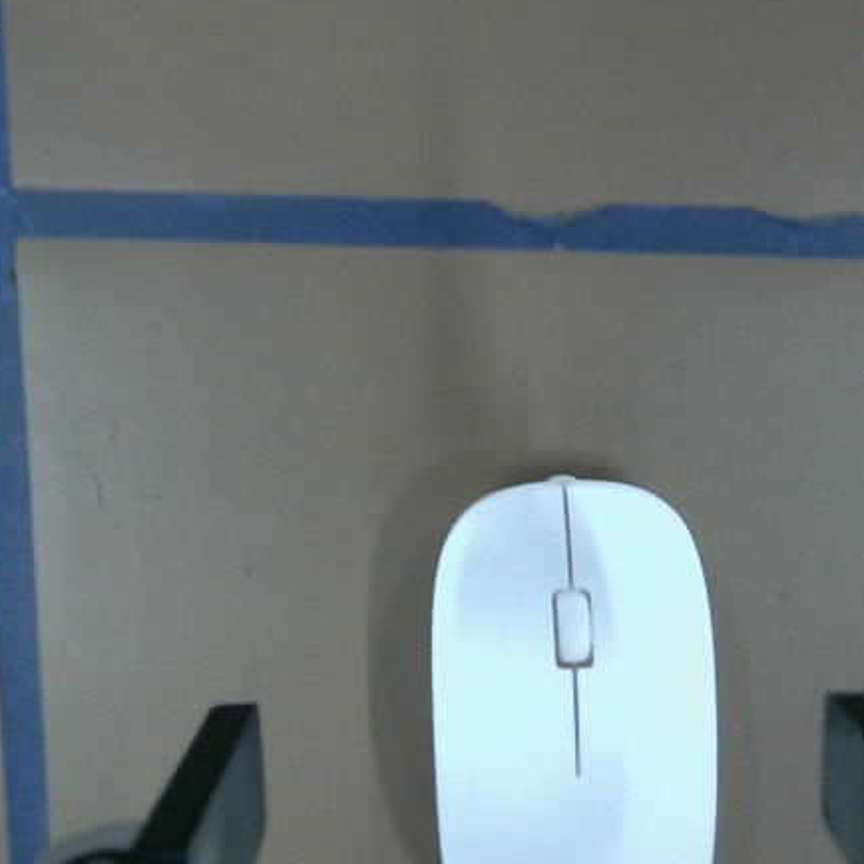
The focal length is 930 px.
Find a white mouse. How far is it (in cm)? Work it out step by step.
Pixel: (572, 616)
Opposite edges: (432, 669), (713, 669)
Size in pixels = 713 - 432 = 281 px
Real size ≈ 5.6 cm
Depth = focal length · real size / size in pixels = 930 · 5.6 / 281 = 18.5 cm
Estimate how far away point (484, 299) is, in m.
0.19
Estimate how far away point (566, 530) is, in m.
0.19
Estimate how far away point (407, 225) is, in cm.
19.0
